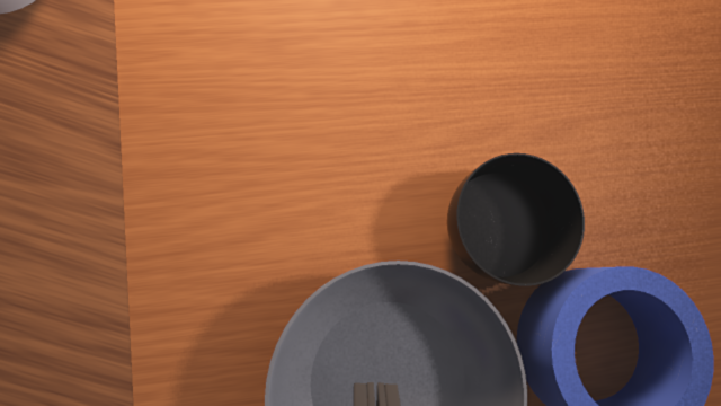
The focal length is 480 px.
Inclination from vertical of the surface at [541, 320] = 0°
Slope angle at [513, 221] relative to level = 0°
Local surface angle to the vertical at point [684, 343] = 1°
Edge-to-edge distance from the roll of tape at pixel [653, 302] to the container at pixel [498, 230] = 0.9 cm
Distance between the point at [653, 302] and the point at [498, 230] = 10.5 cm
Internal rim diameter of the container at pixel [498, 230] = 8.2 cm
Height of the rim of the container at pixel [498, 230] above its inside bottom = 3.6 cm
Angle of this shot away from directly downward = 11°
